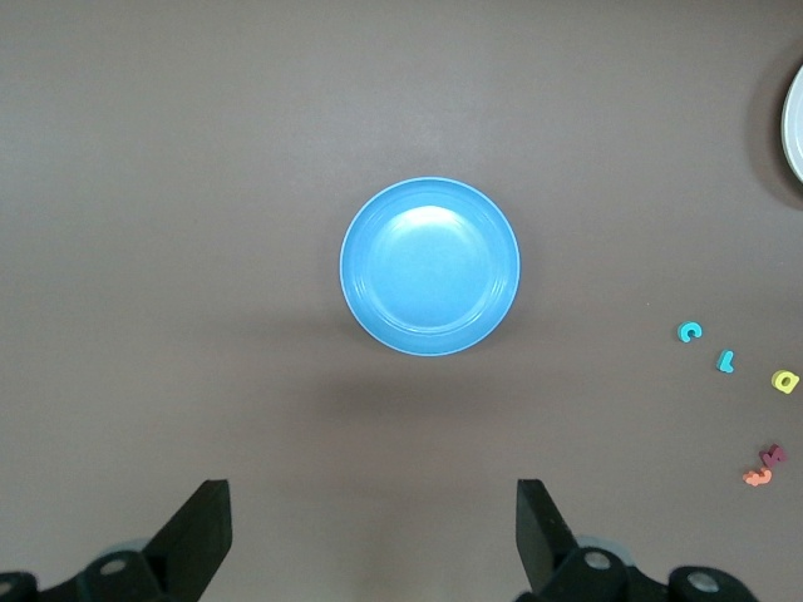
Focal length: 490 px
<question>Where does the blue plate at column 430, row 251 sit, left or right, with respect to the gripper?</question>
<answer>Hmm, right.</answer>
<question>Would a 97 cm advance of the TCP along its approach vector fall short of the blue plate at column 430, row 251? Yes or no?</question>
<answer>No.</answer>
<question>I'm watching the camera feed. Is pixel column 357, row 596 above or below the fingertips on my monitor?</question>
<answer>Pixel column 357, row 596 appears below the fingertips in the picture.</answer>
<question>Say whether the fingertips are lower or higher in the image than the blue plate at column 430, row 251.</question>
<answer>The fingertips are lower in the image.</answer>
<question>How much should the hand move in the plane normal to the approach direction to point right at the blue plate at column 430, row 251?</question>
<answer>You'd move 3.8 cm right and 9.0 cm up.</answer>
